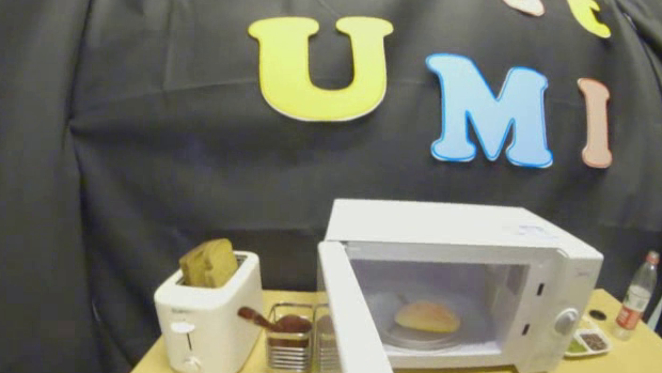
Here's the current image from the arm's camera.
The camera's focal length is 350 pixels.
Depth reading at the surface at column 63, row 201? approximately 65.6 centimeters
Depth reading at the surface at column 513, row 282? approximately 51.4 centimeters
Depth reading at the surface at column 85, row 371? approximately 62.7 centimeters
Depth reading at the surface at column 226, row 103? approximately 77.0 centimeters
